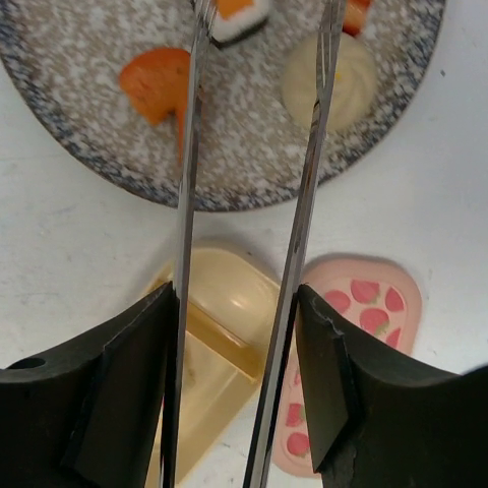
the speckled plate located at column 65, row 50 distance along gripper axis (millimetres): 167
lateral gap to the speckled plate located at column 65, row 50 (millimetres; count right as positive): -110
